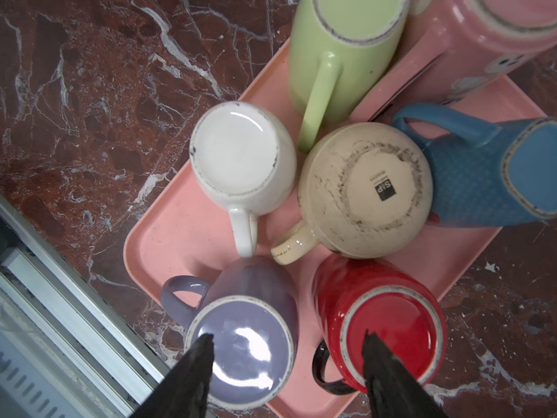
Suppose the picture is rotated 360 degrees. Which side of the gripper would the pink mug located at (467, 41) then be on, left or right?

Right.

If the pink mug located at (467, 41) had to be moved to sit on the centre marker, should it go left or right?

Left.

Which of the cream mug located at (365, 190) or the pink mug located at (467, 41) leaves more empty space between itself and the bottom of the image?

The pink mug.

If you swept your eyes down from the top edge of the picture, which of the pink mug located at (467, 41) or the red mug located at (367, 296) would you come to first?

The pink mug.

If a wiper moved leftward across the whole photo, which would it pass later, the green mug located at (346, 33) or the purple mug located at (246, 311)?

The purple mug.

